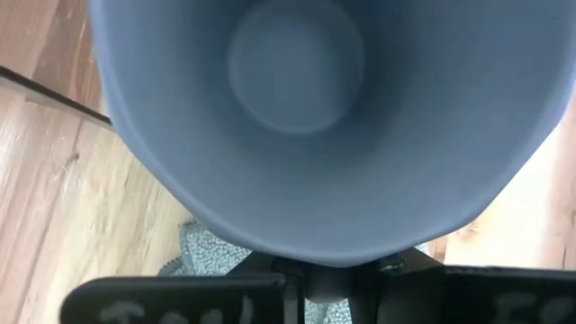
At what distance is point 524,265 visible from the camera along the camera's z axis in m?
0.19

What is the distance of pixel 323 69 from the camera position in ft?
0.47

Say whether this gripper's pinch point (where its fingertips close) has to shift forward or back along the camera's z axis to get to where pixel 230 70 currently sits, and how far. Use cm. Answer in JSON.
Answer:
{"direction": "forward", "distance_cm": 2.9}

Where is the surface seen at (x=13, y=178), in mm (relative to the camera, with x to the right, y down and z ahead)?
(-154, 9, 161)

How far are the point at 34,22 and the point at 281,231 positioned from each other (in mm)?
206

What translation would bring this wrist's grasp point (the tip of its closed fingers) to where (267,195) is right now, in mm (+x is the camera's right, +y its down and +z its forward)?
(-17, -9, -27)

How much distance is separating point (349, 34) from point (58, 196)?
18.0cm

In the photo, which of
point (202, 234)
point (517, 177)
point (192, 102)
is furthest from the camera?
point (517, 177)

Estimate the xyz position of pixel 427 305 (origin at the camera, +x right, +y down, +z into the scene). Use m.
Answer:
(0.022, 0.023, 0.047)

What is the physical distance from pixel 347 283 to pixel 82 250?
154 mm

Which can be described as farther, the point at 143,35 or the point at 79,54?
the point at 79,54

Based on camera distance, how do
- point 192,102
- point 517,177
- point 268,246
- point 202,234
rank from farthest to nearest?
1. point 517,177
2. point 202,234
3. point 192,102
4. point 268,246

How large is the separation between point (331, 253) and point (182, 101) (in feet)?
0.20

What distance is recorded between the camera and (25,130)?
165mm

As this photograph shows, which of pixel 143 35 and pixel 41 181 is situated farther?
pixel 41 181

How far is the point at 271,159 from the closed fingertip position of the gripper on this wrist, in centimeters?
2.6

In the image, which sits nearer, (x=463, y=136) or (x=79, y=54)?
(x=463, y=136)

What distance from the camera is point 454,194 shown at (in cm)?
6.7

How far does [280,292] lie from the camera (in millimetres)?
46

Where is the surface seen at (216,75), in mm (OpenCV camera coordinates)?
(-31, -37, 124)

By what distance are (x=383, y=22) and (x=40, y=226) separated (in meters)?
0.20

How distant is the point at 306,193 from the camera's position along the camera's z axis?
0.09 meters

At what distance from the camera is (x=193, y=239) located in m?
0.16

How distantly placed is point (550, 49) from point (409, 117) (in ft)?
0.14

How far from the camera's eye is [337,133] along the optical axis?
13.6 centimetres

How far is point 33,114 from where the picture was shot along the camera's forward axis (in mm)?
166

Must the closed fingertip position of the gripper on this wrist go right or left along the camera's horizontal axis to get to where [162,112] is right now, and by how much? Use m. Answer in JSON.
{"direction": "left", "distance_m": 0.043}
